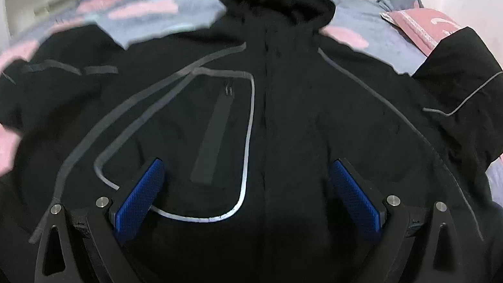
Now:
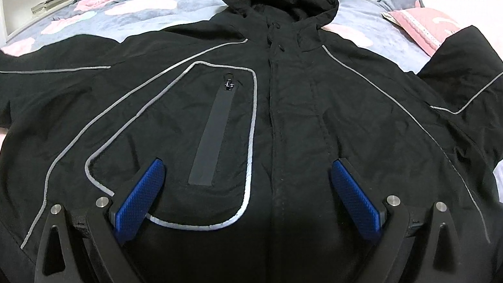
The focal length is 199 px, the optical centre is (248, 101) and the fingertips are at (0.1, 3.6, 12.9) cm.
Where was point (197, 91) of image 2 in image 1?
[198, 96]
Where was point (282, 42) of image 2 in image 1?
[279, 46]
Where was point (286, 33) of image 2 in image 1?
[283, 38]
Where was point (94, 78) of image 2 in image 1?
[101, 84]
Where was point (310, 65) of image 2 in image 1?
[305, 70]
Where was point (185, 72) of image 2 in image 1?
[187, 78]
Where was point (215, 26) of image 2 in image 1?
[216, 31]
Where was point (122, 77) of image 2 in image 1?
[128, 84]
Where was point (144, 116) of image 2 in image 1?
[149, 119]
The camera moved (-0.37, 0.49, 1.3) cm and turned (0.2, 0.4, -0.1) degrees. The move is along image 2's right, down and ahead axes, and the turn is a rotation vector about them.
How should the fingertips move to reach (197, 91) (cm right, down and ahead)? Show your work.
Match in image 1: (198, 96)
Lens distortion: small
With the camera's turn undone = (198, 96) rotated by (-0.2, -0.4, 0.1) degrees = (197, 97)
Disparity in y = 97 - 91 = 6 px, too small to triangulate
Depth by eye ~ 17.5 cm
Right of the camera = (x - centre x) * depth / focal length = (197 - 248) * 17.5 / 199 = -4.5 cm
Down from the camera = (y - centre y) * depth / focal length = (91 - 101) * 17.5 / 199 = -0.9 cm
From the fingertips = (right, down, depth) - fingertips = (-4.5, -0.9, 17.5) - (0.1, 3.6, 12.9) = (-4.6, -4.5, 4.6) cm
Would the fingertips close on that exact spot? no
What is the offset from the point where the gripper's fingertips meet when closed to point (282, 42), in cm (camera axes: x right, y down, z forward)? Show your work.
Match in image 1: (279, 46)
Lens distortion: small
With the camera's turn undone = (279, 46) rotated by (-0.2, -0.4, 0.1) degrees = (278, 47)
Disparity in y = 47 - 42 = 5 px, too small to triangulate
Depth by eye ~ 27.3 cm
Right of the camera ~ 4.9 cm
Down from the camera ~ -8.5 cm
From the fingertips = (right, down, depth) - fingertips = (4.9, -8.5, 27.3) - (0.1, 3.6, 12.9) = (4.8, -12.1, 14.4) cm
Would the fingertips close on that exact spot? no
